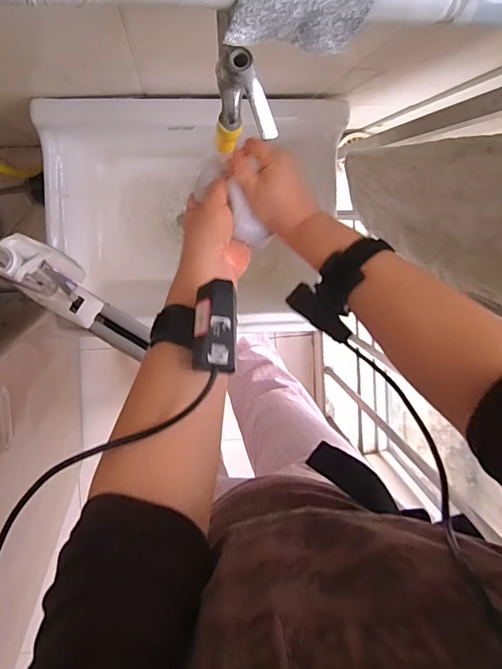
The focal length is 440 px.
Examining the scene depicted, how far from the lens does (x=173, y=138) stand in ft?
3.08

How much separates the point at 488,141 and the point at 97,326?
61.0 centimetres

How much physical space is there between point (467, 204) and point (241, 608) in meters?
0.48

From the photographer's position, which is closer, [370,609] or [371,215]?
[370,609]

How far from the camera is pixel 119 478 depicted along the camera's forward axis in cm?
32.5

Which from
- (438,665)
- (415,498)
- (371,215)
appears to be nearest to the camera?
(438,665)

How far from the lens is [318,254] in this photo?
421 millimetres

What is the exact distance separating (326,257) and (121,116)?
70.2cm

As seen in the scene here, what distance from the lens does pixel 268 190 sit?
41.1cm

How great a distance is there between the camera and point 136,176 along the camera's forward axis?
95.2 centimetres

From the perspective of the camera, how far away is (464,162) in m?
0.51

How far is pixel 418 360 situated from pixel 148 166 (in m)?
0.80

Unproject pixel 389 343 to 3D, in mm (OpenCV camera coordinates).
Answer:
(114, 0, 399)

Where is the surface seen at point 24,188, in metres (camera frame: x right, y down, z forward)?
(-0.677, -0.437, 1.176)

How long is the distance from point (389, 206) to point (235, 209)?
1.189 ft

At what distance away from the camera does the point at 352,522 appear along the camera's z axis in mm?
312

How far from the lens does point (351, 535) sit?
0.30m

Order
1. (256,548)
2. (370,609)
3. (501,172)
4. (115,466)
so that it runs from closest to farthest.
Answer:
(370,609) → (256,548) → (115,466) → (501,172)

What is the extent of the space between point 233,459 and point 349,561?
2.278 ft

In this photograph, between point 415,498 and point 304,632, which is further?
point 415,498

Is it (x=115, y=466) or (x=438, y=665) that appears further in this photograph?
(x=115, y=466)

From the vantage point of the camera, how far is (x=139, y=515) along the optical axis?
1.032 feet

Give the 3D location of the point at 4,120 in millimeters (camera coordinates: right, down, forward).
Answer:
(-679, -587, 1036)
